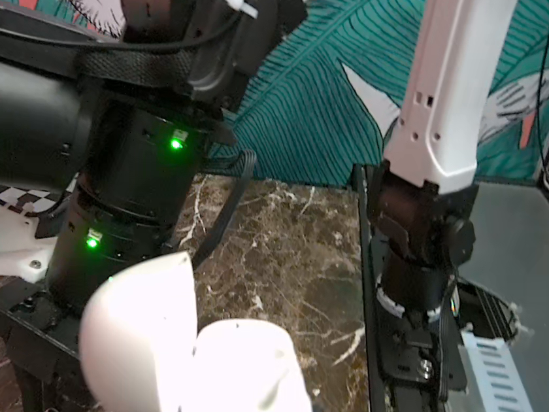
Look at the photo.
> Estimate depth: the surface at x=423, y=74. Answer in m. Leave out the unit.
0.348
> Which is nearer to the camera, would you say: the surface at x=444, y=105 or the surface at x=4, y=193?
surface at x=4, y=193
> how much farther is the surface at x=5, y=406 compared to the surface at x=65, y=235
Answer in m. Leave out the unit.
0.140
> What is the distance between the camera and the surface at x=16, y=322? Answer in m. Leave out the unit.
0.198
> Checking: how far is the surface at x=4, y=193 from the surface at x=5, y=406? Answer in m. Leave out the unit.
0.208
